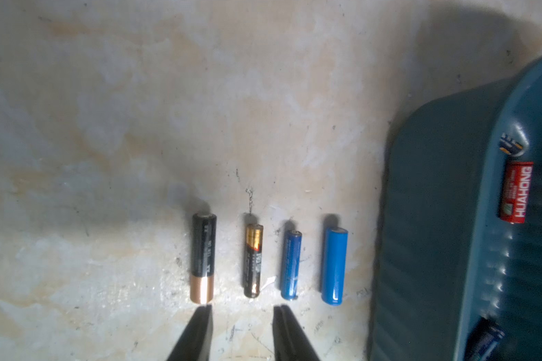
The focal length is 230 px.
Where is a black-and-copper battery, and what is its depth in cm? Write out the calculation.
Position in the image: (253, 230)
Edges: (250, 297), (254, 224)
Span in pixels = sqrt((254 - 250)^2 + (297 - 224)^2) = 73 px
True span ≈ 4.4 cm
Depth = focal length * true span / span in pixels = 230 * 4.4 / 73 = 13.9 cm
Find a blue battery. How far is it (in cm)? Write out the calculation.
Position in the image: (336, 234)
Edges: (330, 304), (337, 227)
Span in pixels = sqrt((337 - 330)^2 + (304 - 227)^2) = 77 px
True span ≈ 5.0 cm
Depth = focal length * true span / span in pixels = 230 * 5.0 / 77 = 14.9 cm
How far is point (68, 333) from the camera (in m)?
0.129
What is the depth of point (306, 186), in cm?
15.2
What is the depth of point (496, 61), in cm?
17.8
